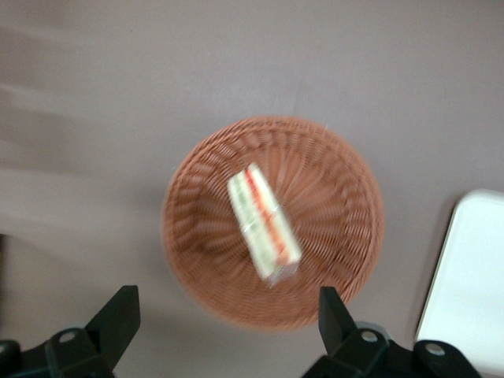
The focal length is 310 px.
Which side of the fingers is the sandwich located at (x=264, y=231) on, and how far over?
2.5 cm to the right
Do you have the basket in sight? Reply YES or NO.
YES
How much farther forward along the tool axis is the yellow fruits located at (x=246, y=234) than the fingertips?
I can't tell, because I don't see any yellow fruits.
